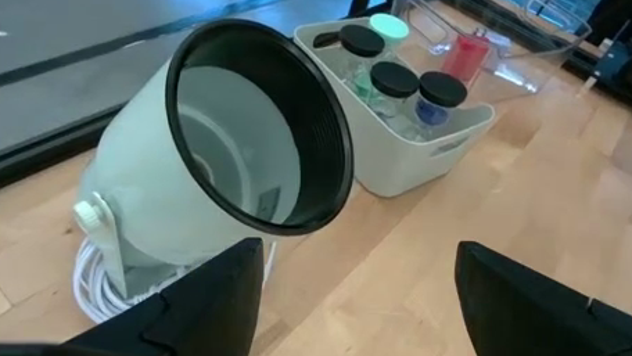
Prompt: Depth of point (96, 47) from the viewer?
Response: 183 centimetres.

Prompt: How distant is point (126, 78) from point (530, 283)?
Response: 188 centimetres.

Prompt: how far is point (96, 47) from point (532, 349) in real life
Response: 206 centimetres.

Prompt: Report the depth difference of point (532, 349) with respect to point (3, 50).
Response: -161 centimetres.

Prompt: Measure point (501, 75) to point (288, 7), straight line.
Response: 199 centimetres.

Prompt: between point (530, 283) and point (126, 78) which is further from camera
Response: Point (126, 78).

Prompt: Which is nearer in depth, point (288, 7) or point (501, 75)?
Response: Point (501, 75).

